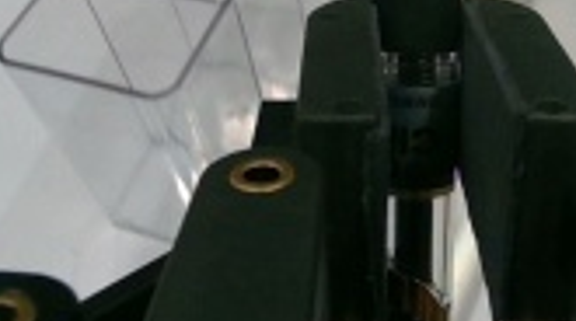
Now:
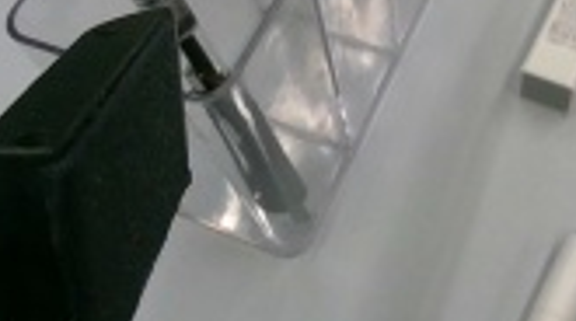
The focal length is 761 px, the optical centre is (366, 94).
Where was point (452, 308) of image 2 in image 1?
hidden
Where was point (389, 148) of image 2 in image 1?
hidden
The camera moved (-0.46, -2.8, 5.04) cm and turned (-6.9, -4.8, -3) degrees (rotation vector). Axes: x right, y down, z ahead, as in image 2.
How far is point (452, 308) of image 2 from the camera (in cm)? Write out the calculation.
Same point in image 1: hidden, so can't triangulate
Depth by eye: about 23.5 cm
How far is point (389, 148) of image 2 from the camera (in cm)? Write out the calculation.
Same point in image 1: hidden, so can't triangulate
Depth by eye: about 26.6 cm
